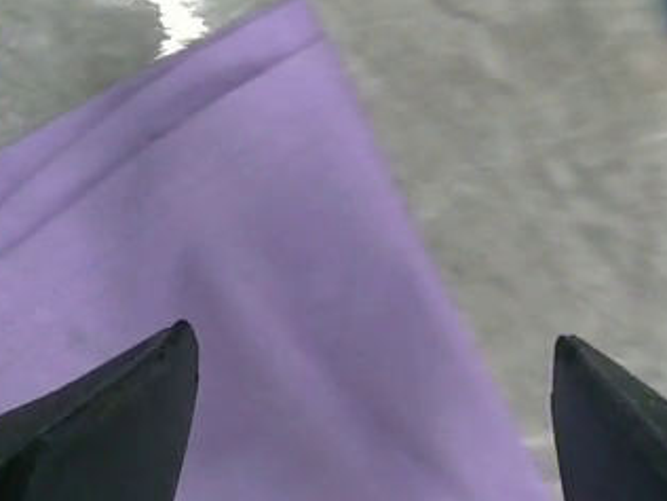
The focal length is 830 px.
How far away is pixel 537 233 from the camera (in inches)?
8.99

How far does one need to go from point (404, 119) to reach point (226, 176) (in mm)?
47

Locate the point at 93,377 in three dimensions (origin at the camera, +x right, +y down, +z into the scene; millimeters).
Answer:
(-34, 18, 120)

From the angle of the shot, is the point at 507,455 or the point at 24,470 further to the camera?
the point at 507,455

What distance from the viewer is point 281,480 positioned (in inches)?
8.80

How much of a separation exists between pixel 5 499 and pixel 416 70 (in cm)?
15.3

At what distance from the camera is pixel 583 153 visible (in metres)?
0.227

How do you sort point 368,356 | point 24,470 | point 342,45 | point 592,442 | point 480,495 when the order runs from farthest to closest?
1. point 480,495
2. point 368,356
3. point 342,45
4. point 592,442
5. point 24,470

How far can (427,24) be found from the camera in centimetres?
20.7

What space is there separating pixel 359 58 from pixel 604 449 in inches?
4.87

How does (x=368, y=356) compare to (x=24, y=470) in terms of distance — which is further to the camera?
(x=368, y=356)

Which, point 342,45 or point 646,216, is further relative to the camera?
point 646,216

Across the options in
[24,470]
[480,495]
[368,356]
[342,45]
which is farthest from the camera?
[480,495]

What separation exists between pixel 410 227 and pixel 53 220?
0.286ft

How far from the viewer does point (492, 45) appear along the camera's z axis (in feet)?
0.697

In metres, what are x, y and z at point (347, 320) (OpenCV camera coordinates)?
(0.004, 0.018, 0.218)

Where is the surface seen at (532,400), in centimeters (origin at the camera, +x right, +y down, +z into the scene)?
(5.9, 4.4, 24.0)

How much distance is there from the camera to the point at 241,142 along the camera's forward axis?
20.1cm

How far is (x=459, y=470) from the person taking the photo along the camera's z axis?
238 mm

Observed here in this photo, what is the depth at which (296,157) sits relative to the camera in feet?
0.674

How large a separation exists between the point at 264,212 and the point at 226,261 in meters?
0.015

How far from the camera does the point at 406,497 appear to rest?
0.235m

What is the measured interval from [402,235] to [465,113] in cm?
3.6
